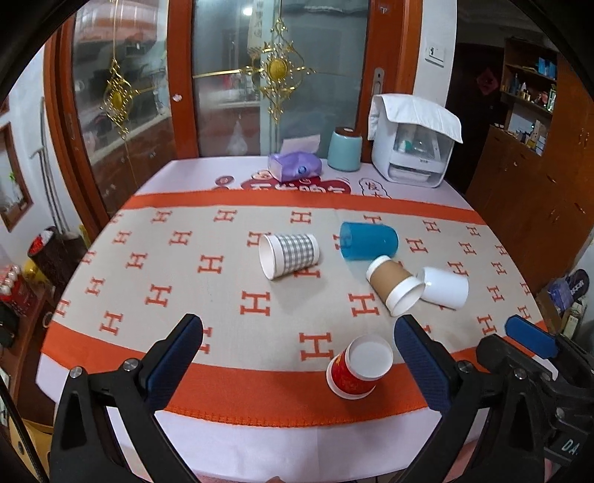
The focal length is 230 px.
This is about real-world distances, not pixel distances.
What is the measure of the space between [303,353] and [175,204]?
1.580 ft

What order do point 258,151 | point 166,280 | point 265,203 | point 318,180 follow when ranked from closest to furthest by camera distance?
point 166,280 < point 265,203 < point 318,180 < point 258,151

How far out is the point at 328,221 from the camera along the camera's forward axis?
505 mm

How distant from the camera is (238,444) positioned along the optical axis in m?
0.193

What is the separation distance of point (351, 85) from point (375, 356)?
32.16 inches

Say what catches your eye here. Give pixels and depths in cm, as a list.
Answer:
- cups [290,256]: 35.1 cm

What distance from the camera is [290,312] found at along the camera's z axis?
337 mm

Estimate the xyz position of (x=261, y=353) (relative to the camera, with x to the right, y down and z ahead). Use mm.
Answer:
(-47, 138, 287)

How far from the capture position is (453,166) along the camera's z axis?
249.5 cm

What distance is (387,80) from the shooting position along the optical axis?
0.587m

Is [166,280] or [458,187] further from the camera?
[458,187]

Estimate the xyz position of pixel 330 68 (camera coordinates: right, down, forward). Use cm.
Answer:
(11.8, -62.5, 58.5)

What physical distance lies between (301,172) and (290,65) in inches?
15.66

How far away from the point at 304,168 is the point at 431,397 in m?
0.638

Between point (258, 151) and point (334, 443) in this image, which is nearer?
point (334, 443)

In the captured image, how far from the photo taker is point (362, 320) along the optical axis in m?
0.332

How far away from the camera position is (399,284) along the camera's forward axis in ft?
1.010

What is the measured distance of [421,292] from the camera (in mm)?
331
